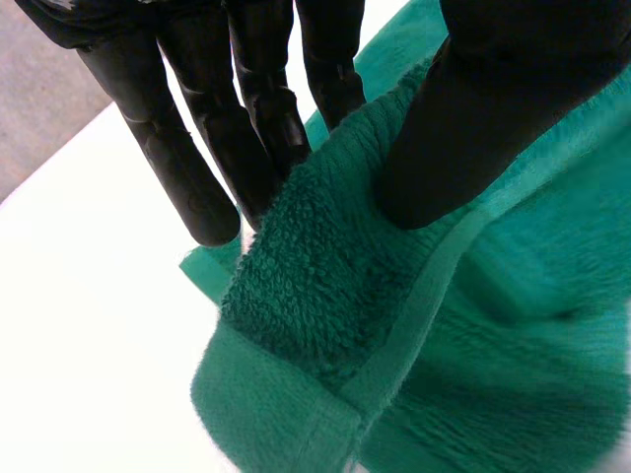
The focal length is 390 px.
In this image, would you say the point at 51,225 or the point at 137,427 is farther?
the point at 51,225

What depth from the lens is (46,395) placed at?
339 millimetres

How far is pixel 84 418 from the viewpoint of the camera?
31.9 centimetres

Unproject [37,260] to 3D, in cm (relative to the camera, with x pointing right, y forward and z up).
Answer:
(-31.7, 43.7, -2.4)

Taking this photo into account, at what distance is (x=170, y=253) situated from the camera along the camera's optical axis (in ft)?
1.221

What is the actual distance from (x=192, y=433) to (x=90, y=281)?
19.9 cm

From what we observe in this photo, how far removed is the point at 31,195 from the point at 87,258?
207mm

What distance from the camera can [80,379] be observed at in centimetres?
33.7

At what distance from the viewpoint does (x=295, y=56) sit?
0.438 metres

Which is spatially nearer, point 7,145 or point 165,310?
point 165,310

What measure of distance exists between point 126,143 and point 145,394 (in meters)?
0.332

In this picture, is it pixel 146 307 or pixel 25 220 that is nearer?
pixel 146 307

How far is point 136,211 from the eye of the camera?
422 millimetres

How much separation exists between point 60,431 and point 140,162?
0.964ft

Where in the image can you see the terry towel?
(325, 286)

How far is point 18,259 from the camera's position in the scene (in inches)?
17.79

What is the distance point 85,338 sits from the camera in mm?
356

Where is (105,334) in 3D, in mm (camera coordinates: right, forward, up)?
(-192, 352, -87)
